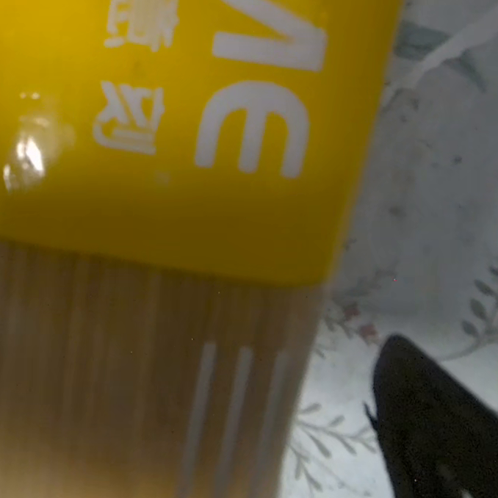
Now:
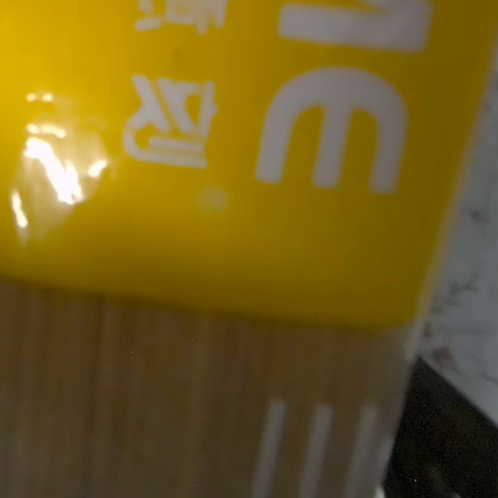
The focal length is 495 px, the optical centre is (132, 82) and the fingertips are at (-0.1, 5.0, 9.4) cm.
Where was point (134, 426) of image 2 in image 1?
[96, 362]
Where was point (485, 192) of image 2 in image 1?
[402, 191]
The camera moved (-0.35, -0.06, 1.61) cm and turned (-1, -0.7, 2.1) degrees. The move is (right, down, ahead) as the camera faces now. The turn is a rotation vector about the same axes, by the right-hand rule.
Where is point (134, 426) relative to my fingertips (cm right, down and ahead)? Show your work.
In image 1: (96, 362)
Lens distortion: small
Corrected for the turn = (96, 362) rotated by (1, 0.7, -2.1) degrees = (112, 352)
Parallax in y = 352 - 426 = -74 px
Pixels from centre = 352 - 82 = 270 px
Depth = (focal length × move down - pixels from centre × move ahead) / parallax = (495 × (-0.06) - 270 × 1.61) / (-74) = (-29.7 - 434.7) / (-74) = -464.4 / (-74) = 6.3 cm
Right of the camera ≈ 0.0 cm
Down from the camera ≈ 4.1 cm
Offset = (right, down, depth) - fingertips = (0.0, 4.1, 6.3) - (-0.1, 5.0, 9.4) = (0.1, -0.9, -3.1) cm
Between the fingers? no
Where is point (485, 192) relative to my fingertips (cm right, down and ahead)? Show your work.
In image 1: (402, 191)
Lens distortion: small
Corrected for the turn = (402, 191) rotated by (1, 0.7, -2.1) degrees = (413, 173)
Parallax in x = 413 - 485 = -72 px
Pixels from centre = 413 - 132 = 281 px
Depth = (focal length × move right - pixels from centre × move ahead) / parallax = (495 × (-0.35) - 281 × 1.61) / (-72) = (-173.25 - 452.41) / (-72) = -625.66 / (-72) = 8.7 cm
Right of the camera = (x - centre x) × depth / focal length = (485 - 132) × 8.7 / 495 = 6.2 cm
Down from the camera = (y - centre y) × depth / focal length = (192 - 82) × 8.7 / 495 = 1.9 cm
Offset = (right, down, depth) - fingertips = (6.2, 1.9, 8.7) - (-0.1, 5.0, 9.4) = (6.3, -3.1, -0.7) cm
Between the fingers? no
